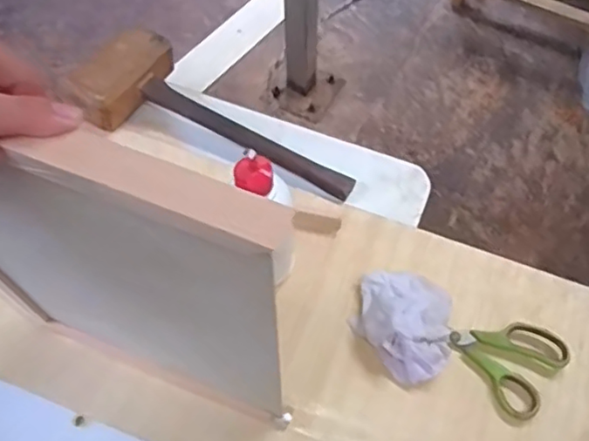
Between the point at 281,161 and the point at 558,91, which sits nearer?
the point at 281,161

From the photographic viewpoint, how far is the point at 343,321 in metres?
0.661

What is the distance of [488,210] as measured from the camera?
1.268m

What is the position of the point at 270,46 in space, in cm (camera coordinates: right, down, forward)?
(-6.1, -43.8, 151.6)

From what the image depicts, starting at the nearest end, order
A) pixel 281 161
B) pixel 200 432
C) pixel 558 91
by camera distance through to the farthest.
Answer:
pixel 200 432
pixel 281 161
pixel 558 91

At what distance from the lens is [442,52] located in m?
1.532

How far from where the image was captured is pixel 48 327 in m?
0.648

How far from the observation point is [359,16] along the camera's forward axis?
159.5 cm

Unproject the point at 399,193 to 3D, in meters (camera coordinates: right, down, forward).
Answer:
(0.132, -0.034, 0.754)

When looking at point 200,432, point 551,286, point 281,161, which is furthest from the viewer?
point 281,161

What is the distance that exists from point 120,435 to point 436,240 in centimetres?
41.0

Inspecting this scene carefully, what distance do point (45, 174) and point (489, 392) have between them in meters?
0.512

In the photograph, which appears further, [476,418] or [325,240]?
[325,240]

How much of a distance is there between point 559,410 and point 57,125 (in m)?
0.570

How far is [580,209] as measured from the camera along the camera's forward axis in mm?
1273

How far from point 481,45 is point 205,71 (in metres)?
0.713

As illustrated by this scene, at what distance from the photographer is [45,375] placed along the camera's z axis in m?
0.646

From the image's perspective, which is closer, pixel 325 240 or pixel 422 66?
pixel 325 240

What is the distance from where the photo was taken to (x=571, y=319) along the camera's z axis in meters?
0.669

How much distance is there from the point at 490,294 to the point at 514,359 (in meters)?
0.080

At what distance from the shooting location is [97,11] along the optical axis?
1.632 metres

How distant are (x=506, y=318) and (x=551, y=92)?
3.167ft

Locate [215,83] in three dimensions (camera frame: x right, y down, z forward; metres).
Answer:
(-0.192, -0.334, 1.471)
